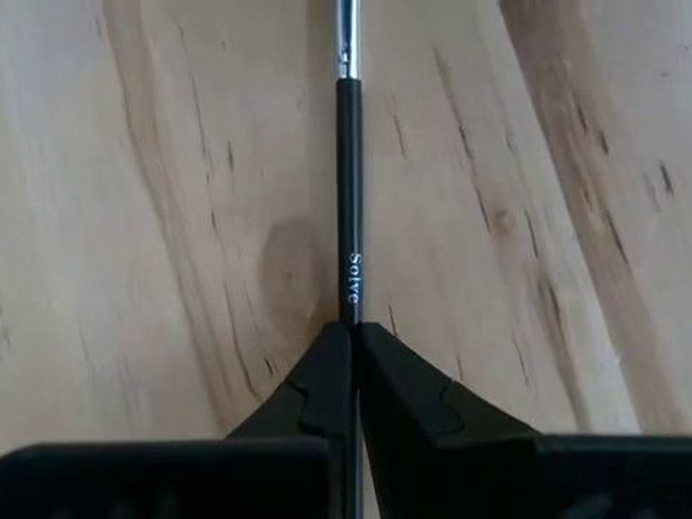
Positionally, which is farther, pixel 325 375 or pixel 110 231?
pixel 110 231

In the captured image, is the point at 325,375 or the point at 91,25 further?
the point at 91,25

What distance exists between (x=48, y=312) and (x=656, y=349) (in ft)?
0.41

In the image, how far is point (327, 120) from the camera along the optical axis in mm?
95

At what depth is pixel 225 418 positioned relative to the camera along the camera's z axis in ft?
0.31

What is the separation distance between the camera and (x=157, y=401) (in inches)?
3.76

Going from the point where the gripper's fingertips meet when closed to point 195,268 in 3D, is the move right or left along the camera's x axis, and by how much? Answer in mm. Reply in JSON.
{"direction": "left", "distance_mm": 35}

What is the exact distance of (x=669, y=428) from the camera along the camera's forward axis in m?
0.09

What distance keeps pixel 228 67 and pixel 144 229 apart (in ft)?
0.13

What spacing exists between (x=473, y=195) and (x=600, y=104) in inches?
1.20

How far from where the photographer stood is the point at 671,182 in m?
0.10

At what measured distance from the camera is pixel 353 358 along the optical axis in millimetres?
92

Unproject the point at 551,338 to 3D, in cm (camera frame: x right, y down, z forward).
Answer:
(4.0, 1.5, 9.5)

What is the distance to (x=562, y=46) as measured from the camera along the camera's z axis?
9.6cm

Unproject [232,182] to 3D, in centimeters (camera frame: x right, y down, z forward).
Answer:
(-2.4, -1.6, 9.6)

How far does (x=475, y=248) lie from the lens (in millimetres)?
95

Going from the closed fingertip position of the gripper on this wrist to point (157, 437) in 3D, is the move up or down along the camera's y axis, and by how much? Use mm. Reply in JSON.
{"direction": "down", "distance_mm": 19}

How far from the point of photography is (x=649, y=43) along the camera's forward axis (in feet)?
0.31

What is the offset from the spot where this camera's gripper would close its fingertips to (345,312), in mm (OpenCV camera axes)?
(-3, -8, -17)

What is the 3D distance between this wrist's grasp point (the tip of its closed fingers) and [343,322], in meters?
0.02

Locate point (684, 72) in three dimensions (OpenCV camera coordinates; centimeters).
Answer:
(6.6, -3.6, 9.5)

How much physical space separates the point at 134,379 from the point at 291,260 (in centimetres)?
4.2

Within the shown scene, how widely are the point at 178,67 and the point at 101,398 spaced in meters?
0.07

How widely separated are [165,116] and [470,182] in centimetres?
6.5
